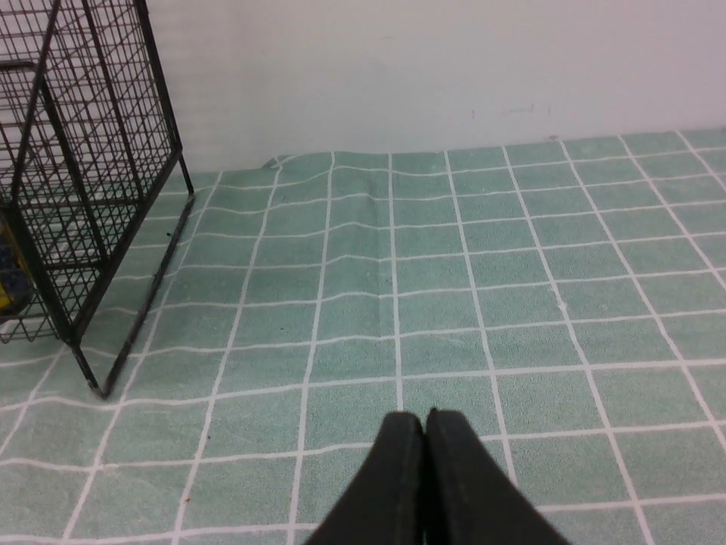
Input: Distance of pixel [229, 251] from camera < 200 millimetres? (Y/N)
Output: N
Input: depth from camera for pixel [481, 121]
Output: 564 millimetres
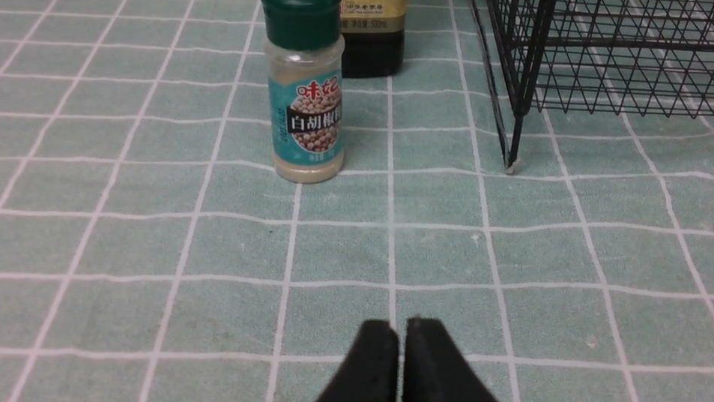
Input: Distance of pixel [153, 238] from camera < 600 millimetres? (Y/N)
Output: Y
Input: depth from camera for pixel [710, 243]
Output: 329 millimetres
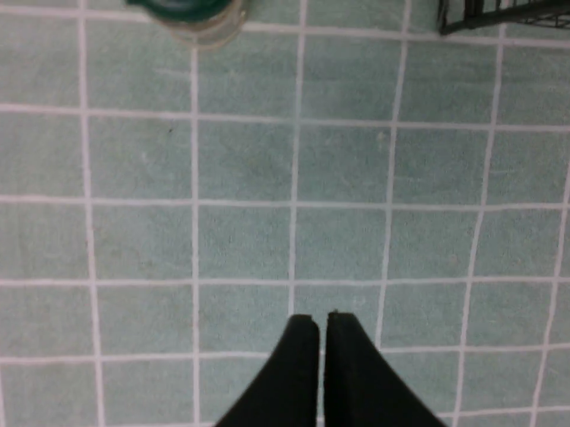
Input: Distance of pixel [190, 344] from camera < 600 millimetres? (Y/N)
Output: Y
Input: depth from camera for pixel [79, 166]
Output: 251 millimetres
